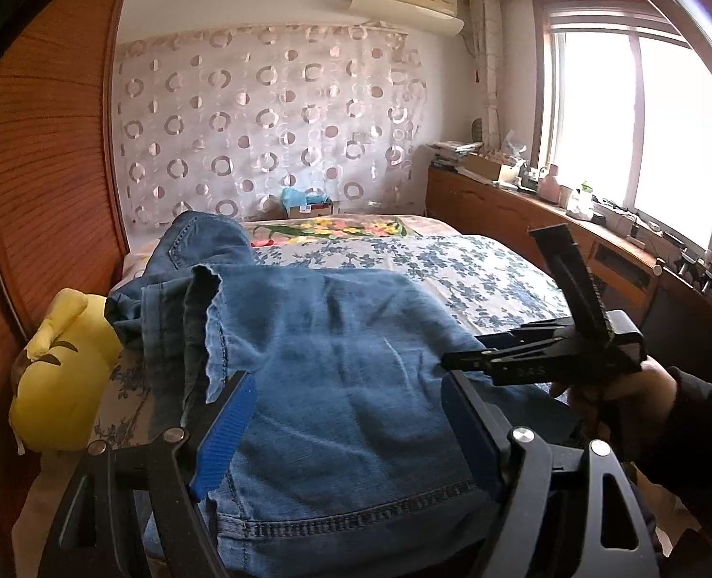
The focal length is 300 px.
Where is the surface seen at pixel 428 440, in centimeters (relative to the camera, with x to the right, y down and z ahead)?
(4.5, 9.3, 16.3)

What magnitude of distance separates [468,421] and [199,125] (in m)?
2.041

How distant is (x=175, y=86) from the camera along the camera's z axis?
1.284 m

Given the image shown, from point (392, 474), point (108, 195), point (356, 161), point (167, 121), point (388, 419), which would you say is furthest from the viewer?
point (356, 161)

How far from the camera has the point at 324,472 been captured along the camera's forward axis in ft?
0.472

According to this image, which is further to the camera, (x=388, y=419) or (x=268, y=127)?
(x=268, y=127)

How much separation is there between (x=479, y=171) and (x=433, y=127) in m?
0.573

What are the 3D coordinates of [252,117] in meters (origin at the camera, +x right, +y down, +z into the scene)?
(-0.648, -1.103, 1.589)

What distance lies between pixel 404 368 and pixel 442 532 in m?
0.123

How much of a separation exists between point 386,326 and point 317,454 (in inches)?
5.08

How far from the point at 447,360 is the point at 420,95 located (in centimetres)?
221.1

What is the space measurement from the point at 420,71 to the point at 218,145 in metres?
1.506

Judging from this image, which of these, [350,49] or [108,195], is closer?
[108,195]

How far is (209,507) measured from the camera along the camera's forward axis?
0.361 feet

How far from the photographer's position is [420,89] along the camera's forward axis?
1787 millimetres

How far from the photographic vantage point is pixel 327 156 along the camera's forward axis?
1.890 meters

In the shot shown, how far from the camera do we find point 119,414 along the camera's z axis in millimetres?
180

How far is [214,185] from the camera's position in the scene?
5.632ft

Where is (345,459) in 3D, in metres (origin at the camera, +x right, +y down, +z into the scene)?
(-0.006, 0.098, 0.152)

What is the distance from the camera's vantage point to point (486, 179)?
1637 millimetres

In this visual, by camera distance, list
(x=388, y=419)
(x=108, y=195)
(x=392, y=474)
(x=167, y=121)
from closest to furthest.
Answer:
(x=392, y=474)
(x=388, y=419)
(x=108, y=195)
(x=167, y=121)

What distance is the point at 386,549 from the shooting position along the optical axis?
107 millimetres
